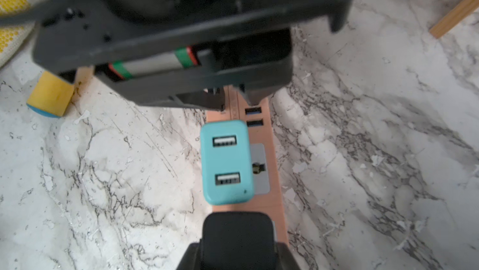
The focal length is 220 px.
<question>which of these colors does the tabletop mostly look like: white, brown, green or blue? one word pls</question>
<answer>White</answer>
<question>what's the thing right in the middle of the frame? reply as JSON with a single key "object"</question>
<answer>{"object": "teal block with two USB ports"}</answer>
<question>How far does the camera sit from the teal charger at (226, 162)? Use millimetres.</question>
<answer>About 108 mm.</answer>
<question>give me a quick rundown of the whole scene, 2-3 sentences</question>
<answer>A black gripper reaches in from the top over a white marble-patterned surface with grey veins. Below it is a long pinkish-orange strip with slots in it, and a teal piece with two USB ports sits on top of the strip. A yellow object is partly visible at the left, and another black part of the gripper shows at the bottom.</answer>
